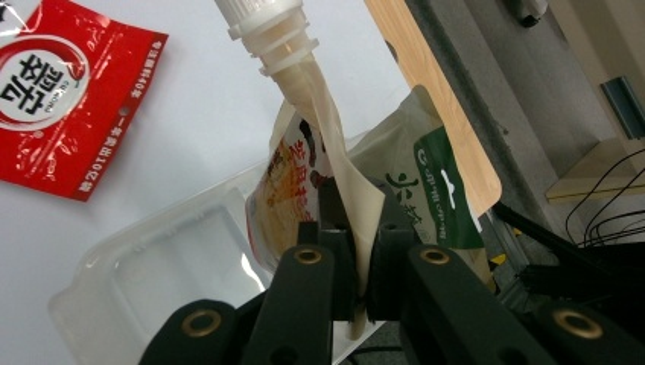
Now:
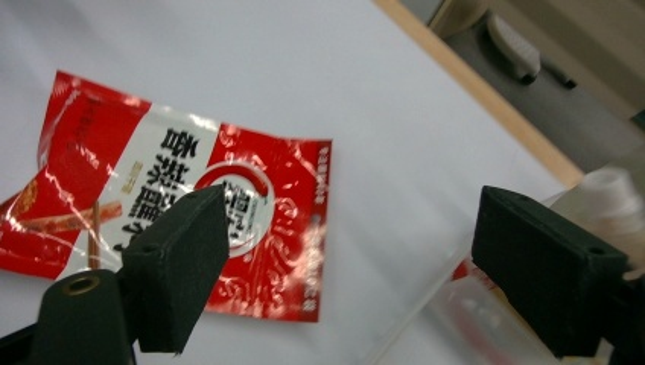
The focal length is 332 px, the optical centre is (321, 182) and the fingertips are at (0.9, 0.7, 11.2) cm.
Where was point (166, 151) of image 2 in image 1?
out of view
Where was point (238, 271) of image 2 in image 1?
[22, 144]
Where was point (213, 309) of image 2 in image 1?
out of view
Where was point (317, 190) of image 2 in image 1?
[137, 84]
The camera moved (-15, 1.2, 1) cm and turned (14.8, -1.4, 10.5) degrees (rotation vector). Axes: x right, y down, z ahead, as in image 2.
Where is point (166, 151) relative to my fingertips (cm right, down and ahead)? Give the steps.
Same point in image 1: out of view, so can't triangulate
Depth by eye ≈ 25.7 cm
Right of the camera = (x - centre x) · depth / focal length = (166 - 321) · 25.7 / 332 = -12.0 cm
Down from the camera = (y - centre y) · depth / focal length = (151 - 182) · 25.7 / 332 = -2.4 cm
From the fingertips = (right, down, depth) - fingertips = (-12.0, -2.4, 25.7) - (0.9, 0.7, 11.2) = (-12.9, -3.1, 14.5) cm
Would the fingertips close on that exact spot? no
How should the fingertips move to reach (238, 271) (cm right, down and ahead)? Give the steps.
Same point in image 1: (22, 144)
Lens distortion: small
With the camera's turn undone = (22, 144) rotated by (-14.8, 1.4, -10.5) degrees = (35, 285)
Shift in x = 35 - 238 = -203 px
Pixels from centre = 35 - 321 = -286 px
Depth = (focal length · move right - pixels from centre · move ahead) / shift = (332 · (-15) - (-286) · 1) / (-203) = (-4980 - (-286)) / (-203) = -4694 / (-203) = 23.1 cm
Right of the camera ≈ -5.9 cm
Down from the camera ≈ 6.3 cm
From the fingertips = (right, down, depth) - fingertips = (-5.9, 6.3, 23.1) - (0.9, 0.7, 11.2) = (-6.8, 5.6, 11.9) cm
Would the fingertips close on that exact spot? no
